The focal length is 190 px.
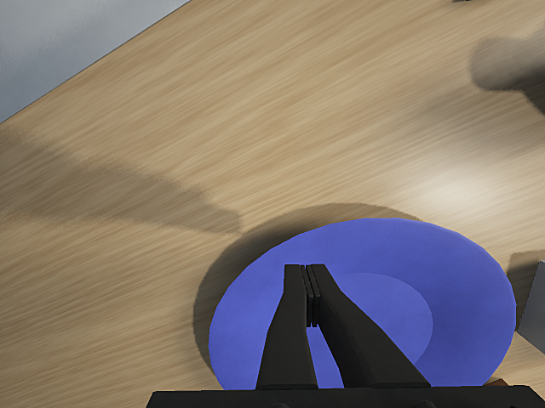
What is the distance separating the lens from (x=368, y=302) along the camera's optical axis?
168 millimetres

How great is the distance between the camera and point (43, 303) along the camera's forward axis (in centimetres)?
17.3

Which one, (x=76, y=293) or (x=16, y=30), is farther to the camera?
(x=16, y=30)

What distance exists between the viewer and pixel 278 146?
13.1 centimetres

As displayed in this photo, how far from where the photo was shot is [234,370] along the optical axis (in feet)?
0.588

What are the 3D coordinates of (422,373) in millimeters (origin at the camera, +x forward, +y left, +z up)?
(191, -148, -167)

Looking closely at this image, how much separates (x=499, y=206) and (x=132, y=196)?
272 millimetres

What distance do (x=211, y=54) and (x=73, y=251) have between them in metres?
0.183

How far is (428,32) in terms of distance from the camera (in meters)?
0.112

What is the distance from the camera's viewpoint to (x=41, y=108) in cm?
12.4

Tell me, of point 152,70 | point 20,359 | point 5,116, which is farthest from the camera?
point 5,116

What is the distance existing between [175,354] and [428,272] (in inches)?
9.56

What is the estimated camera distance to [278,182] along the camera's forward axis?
0.139 metres

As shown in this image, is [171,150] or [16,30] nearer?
[171,150]

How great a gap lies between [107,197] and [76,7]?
1.110 metres

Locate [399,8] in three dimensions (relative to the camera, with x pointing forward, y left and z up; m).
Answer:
(0.108, -0.071, 0.109)

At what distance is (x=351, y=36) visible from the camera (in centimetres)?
11.2
